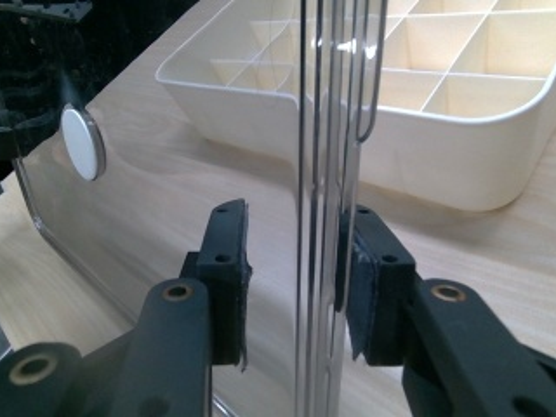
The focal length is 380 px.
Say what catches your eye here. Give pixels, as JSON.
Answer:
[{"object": "lid", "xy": [152, 219]}]

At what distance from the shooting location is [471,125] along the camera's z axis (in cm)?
16.6

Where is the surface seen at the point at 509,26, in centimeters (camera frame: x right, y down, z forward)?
(14.9, -11.7, 25.0)

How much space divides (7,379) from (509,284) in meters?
0.21

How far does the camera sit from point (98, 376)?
0.193 feet

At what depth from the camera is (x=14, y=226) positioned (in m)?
0.42

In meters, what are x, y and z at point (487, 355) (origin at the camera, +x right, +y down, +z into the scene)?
(0.030, 0.021, 0.057)

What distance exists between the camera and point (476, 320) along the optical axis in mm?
65

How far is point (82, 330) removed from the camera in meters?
0.28

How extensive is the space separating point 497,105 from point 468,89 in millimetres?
19

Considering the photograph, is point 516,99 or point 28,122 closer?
point 516,99

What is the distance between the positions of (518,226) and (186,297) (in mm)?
202

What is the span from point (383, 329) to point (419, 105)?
0.706 ft

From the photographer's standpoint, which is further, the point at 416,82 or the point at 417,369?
the point at 416,82

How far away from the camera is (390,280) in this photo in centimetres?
7.6

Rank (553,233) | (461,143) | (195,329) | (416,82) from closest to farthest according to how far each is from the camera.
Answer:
1. (195,329)
2. (461,143)
3. (553,233)
4. (416,82)

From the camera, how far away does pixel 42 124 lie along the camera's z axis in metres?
0.24

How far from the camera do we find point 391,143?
0.21 m
